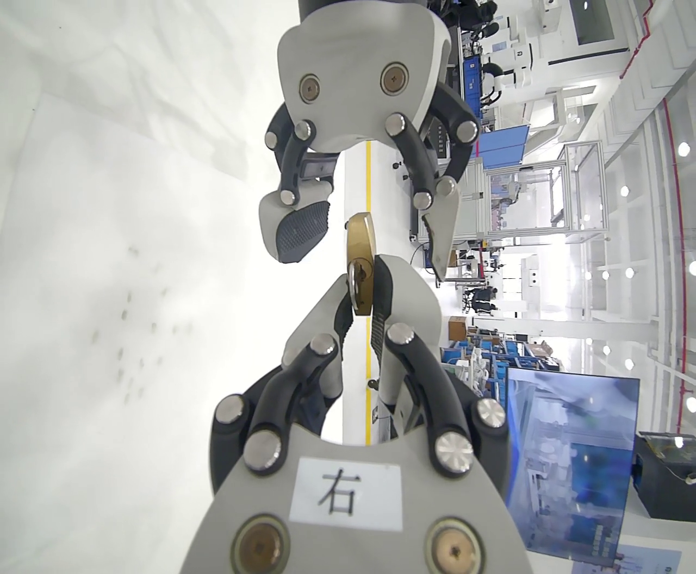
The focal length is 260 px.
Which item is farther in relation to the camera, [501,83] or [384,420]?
[501,83]

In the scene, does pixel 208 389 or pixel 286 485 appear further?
pixel 208 389

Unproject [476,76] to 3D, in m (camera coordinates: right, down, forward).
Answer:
(1.219, -1.962, 2.450)

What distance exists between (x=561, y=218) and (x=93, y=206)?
3.593m

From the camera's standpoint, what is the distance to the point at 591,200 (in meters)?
2.603

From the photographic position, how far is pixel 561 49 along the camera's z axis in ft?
16.240

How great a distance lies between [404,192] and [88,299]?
311.4 centimetres

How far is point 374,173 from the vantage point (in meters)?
2.318

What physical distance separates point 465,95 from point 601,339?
18.757 feet

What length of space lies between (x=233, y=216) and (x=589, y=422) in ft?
7.808

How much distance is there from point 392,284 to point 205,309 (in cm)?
21.4

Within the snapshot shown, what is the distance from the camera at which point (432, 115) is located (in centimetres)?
11.2

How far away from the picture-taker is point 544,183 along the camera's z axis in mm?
2844

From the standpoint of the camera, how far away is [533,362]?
4491 mm

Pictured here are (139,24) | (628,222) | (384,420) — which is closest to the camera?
(139,24)

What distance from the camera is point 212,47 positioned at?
24.5 centimetres

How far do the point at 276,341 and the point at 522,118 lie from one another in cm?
785.8

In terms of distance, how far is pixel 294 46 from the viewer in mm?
104

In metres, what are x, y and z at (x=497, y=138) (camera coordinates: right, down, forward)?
(3.210, -3.050, 5.616)

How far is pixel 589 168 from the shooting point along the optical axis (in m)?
2.598

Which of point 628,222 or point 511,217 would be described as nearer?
point 511,217

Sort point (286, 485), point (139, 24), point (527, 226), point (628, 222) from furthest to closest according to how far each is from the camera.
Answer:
1. point (628, 222)
2. point (527, 226)
3. point (139, 24)
4. point (286, 485)

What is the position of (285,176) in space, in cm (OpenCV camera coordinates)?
(-3.4, -5.0, 13.1)
